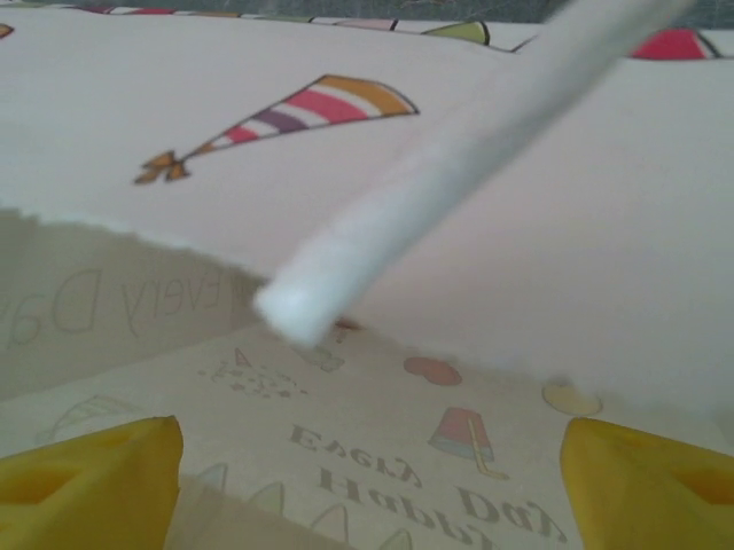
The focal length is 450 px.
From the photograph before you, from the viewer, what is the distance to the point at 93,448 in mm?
76

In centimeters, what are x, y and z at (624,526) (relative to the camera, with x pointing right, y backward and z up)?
(4.1, -7.2, -4.2)

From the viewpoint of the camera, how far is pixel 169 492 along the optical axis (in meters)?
0.089

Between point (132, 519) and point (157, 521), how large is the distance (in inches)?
0.40

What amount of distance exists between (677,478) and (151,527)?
0.090 meters

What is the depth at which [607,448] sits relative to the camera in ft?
0.253

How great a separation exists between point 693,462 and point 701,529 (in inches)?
0.70

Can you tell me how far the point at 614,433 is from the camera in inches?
3.19

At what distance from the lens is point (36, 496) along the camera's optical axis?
0.071 m

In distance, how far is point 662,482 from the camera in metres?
0.065

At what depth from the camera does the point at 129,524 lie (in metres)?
0.074

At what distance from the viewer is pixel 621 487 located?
0.239ft

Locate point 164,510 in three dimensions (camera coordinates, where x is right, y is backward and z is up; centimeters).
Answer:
(-4.0, -8.7, -4.7)

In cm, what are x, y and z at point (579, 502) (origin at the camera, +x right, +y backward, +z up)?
(4.1, -8.7, -4.5)

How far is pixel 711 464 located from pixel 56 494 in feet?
0.323

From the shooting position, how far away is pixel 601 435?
0.080m
